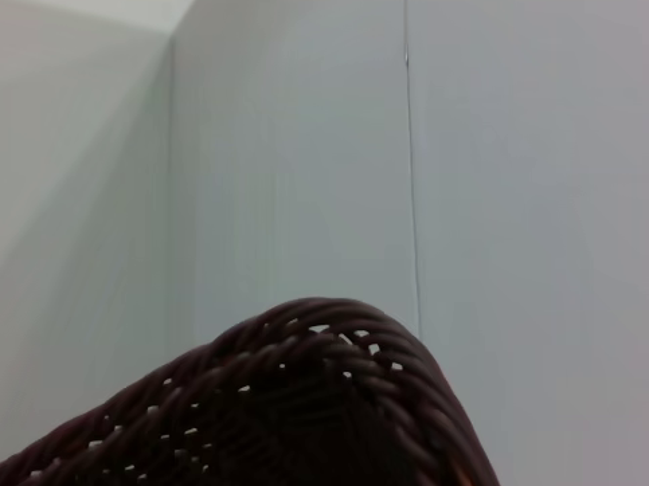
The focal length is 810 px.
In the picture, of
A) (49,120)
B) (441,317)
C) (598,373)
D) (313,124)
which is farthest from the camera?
(49,120)

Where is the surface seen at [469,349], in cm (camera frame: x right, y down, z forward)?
(13.7, 10.1, 77.5)

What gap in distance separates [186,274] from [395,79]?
67.8cm

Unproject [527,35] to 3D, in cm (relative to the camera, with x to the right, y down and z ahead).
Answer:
(18.7, -19.2, 75.9)

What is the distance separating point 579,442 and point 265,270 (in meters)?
0.619

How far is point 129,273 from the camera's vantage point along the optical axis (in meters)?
1.547

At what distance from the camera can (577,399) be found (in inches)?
25.99

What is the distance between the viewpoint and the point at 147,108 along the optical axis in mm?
1662

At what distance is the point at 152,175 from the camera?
163.6 centimetres

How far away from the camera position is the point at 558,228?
69.4 cm

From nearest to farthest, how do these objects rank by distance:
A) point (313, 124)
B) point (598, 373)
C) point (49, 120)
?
point (598, 373) → point (313, 124) → point (49, 120)

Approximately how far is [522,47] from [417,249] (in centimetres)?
23.1

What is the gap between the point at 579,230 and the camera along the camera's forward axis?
2.214 feet

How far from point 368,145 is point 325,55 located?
0.651ft

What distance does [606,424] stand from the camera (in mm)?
633

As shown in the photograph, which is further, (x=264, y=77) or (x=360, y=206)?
(x=264, y=77)

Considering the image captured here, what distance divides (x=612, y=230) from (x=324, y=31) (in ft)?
1.969

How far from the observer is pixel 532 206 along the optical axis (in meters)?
0.725

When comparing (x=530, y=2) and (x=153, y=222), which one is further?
(x=153, y=222)

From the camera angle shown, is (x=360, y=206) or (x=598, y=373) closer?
(x=598, y=373)

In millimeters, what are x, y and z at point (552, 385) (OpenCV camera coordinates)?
(189, 119, 683)

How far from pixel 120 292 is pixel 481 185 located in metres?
0.923

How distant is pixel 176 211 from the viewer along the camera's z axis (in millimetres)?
1578
